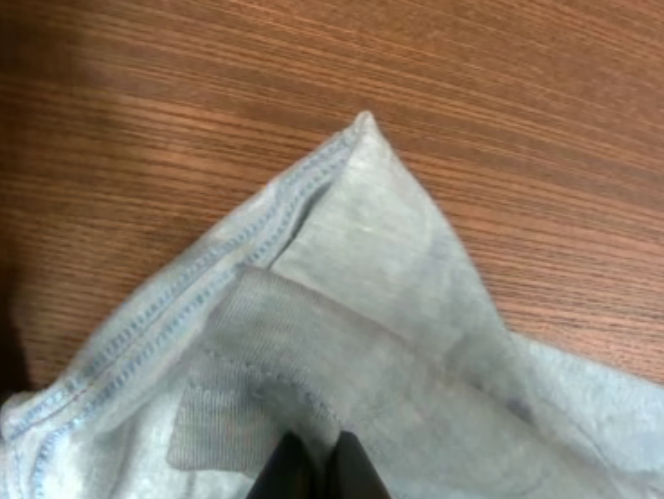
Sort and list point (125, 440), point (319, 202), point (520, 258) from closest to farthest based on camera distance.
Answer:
point (125, 440), point (319, 202), point (520, 258)

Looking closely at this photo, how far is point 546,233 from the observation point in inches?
8.13

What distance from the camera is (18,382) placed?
0.150m

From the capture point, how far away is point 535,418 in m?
0.203

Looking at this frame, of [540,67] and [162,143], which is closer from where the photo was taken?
[162,143]

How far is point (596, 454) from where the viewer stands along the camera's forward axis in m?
0.213

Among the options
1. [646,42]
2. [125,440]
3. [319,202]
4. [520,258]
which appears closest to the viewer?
[125,440]

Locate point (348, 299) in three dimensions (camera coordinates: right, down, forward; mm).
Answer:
(5, 15, 180)

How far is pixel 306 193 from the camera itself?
6.94 inches

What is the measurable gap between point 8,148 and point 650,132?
0.220m

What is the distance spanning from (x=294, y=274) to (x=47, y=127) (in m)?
0.078

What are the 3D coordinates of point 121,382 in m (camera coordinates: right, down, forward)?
(-0.054, 0.034, 0.148)

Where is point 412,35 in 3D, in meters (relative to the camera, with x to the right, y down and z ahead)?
(0.026, -0.070, 0.191)

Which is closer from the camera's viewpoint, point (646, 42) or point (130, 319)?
point (130, 319)

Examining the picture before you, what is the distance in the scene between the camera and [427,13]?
7.59 inches

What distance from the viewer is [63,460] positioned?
14.1 centimetres

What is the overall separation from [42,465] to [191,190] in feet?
0.262

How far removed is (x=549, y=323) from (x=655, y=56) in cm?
11.3

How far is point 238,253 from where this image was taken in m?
0.167

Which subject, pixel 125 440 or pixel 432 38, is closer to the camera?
pixel 125 440

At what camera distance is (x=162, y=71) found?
0.164 metres

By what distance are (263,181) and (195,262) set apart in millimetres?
31

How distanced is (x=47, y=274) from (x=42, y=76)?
0.053 m
